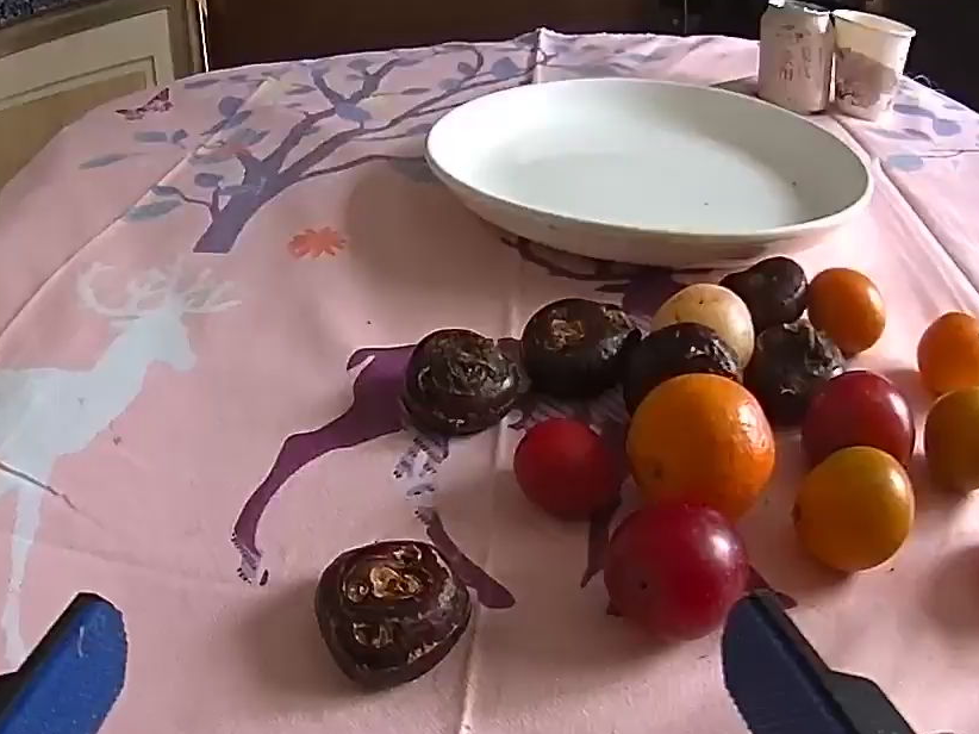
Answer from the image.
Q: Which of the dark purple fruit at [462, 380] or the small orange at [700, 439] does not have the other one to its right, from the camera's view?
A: the small orange
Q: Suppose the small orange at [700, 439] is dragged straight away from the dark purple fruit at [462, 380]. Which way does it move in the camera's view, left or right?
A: right
